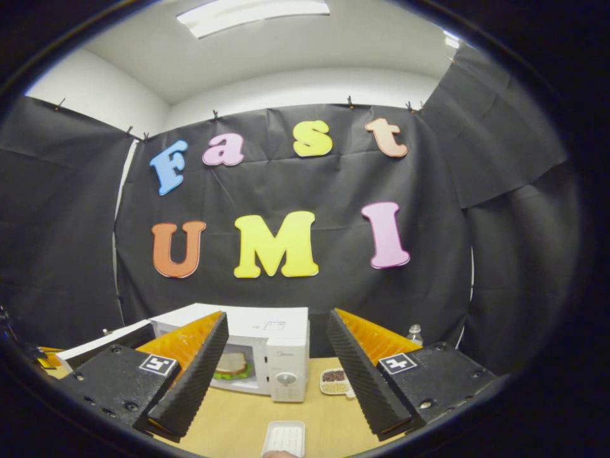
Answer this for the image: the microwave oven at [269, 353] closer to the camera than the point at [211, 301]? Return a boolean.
true
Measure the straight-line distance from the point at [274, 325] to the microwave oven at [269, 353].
approximately 11.0 centimeters
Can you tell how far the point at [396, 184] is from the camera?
approximately 86.5 centimeters
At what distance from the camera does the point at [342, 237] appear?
approximately 85.0 centimeters
